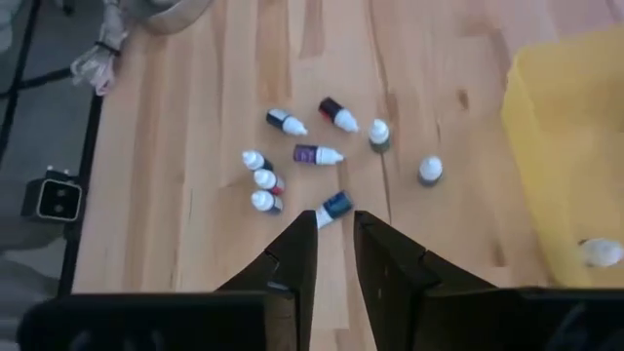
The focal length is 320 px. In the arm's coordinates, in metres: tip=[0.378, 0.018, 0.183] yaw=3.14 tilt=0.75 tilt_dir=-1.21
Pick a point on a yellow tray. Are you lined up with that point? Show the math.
Yellow tray: pixel (564, 97)
Going straight down, the gripper lands at: (389, 260)
Offset right in the image ≈ 0.163 m
Offset up in the image ≈ 0.136 m
Image right, in the arm's axes = (cos(yaw), sin(yaw)) = (cos(3.14), sin(3.14)) = (-1.000, 0.002)
Image up, in the arm's axes = (-sin(yaw), cos(yaw)) = (-0.002, -1.000)
Move = offset right * image right + offset up * image up = 0.163 * (-1.000, 0.002) + 0.136 * (-0.002, -1.000) = (-0.163, -0.136) m
Goal = tip + move = (0.378, 0.018) + (-0.163, -0.136) = (0.215, -0.118) m
Distance to move = sqrt((-0.163)^2 + (-0.136)^2) = 0.212 m
Lined up (within 0.02 m)? 0.212 >= 0.02, so no
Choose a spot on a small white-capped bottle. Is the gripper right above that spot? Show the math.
Small white-capped bottle: pixel (267, 203)
Going straight down, the gripper lands at: (389, 260)
Offset right in the image ≈ -0.101 m
Offset up in the image ≈ 0.051 m
Image right, in the arm's axes = (cos(yaw), sin(yaw)) = (cos(3.14), sin(3.14)) = (-1.000, 0.002)
Image up, in the arm's axes = (-sin(yaw), cos(yaw)) = (-0.002, -1.000)
Move = offset right * image right + offset up * image up = -0.101 * (-1.000, 0.002) + 0.051 * (-0.002, -1.000) = (0.101, -0.051) m
Goal = tip + move = (0.378, 0.018) + (0.101, -0.051) = (0.479, -0.033) m
Distance to move = sqrt(0.101^2 + (-0.051)^2) = 0.113 m
Lined up (within 0.02 m)? 0.113 >= 0.02, so no
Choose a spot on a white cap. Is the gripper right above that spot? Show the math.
White cap: pixel (603, 252)
Going straight down, the gripper lands at: (389, 260)
Offset right in the image ≈ 0.142 m
Offset up in the image ≈ 0.000 m
Image right, in the arm's axes = (cos(yaw), sin(yaw)) = (cos(3.14), sin(3.14)) = (-1.000, 0.002)
Image up, in the arm's axes = (-sin(yaw), cos(yaw)) = (-0.002, -1.000)
Move = offset right * image right + offset up * image up = 0.142 * (-1.000, 0.002) + 0.000 * (-0.002, -1.000) = (-0.142, 0.000) m
Goal = tip + move = (0.378, 0.018) + (-0.142, 0.000) = (0.236, 0.018) m
Distance to move = sqrt((-0.142)^2 + 0.000^2) = 0.142 m
Lined up (within 0.02 m)? 0.142 >= 0.02, so no
